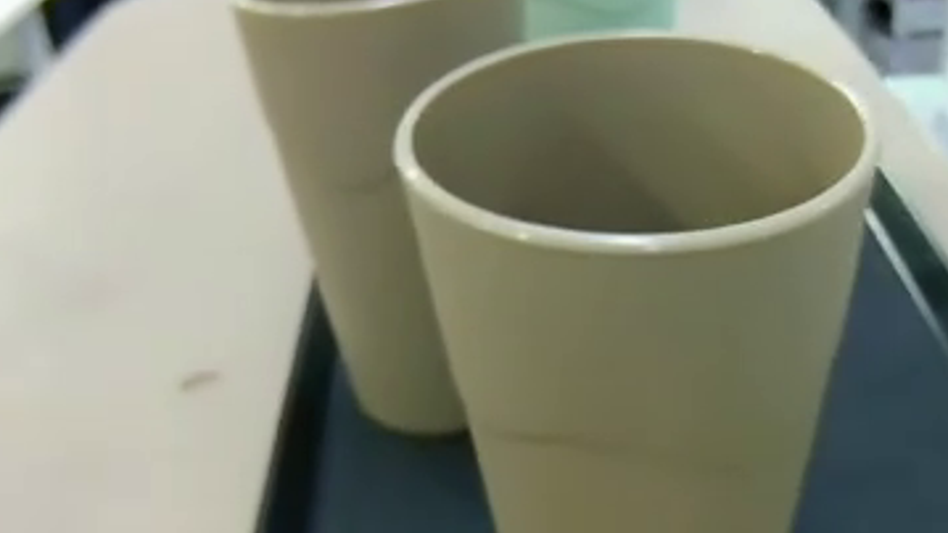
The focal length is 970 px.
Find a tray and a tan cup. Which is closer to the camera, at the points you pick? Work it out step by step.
Tray: pixel (376, 518), depth ≈ 30.4 cm
Tan cup: pixel (640, 201), depth ≈ 22.5 cm
Comparison: 22.5 < 30.4
Closer to the camera: tan cup
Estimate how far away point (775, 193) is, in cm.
20.6
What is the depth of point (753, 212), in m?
0.214
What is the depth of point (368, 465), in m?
0.323
